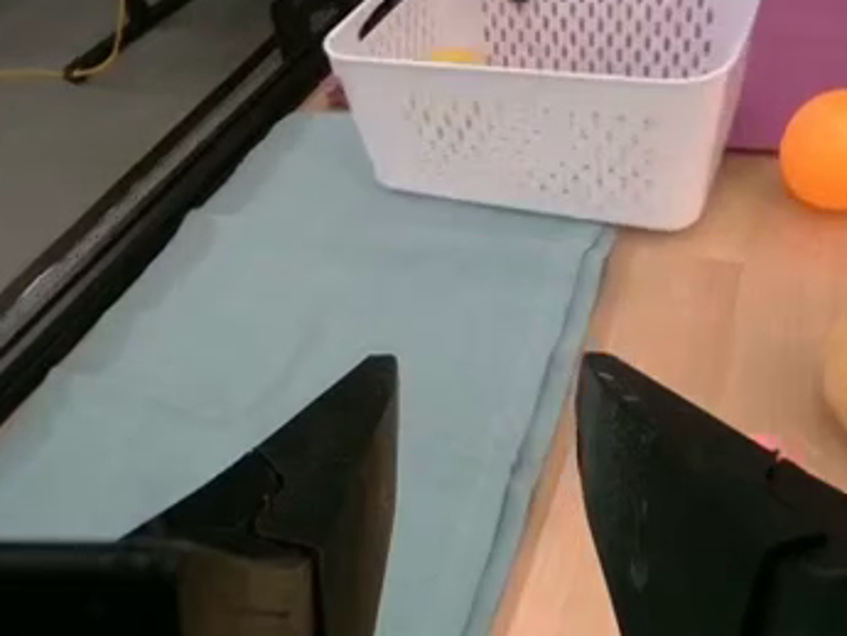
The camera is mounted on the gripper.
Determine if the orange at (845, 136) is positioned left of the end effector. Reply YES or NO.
NO
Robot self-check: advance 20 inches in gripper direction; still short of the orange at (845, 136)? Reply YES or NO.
NO
